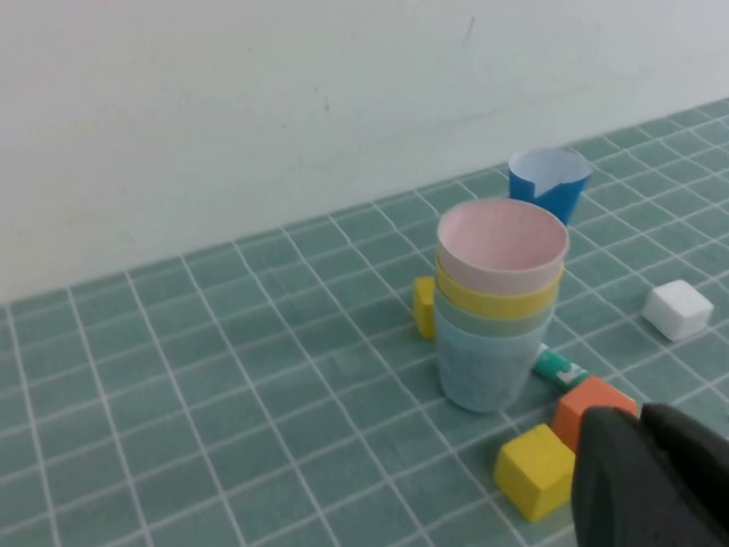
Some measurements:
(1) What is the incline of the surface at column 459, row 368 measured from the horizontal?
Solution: Approx. 81 deg
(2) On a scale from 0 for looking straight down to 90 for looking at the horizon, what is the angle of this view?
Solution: Approx. 53 deg
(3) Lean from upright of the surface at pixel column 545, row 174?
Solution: Approx. 82 deg
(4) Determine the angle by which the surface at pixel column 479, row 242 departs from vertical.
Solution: Approx. 10 deg
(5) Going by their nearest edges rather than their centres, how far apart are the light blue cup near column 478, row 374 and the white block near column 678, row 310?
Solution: Approx. 13.8 cm
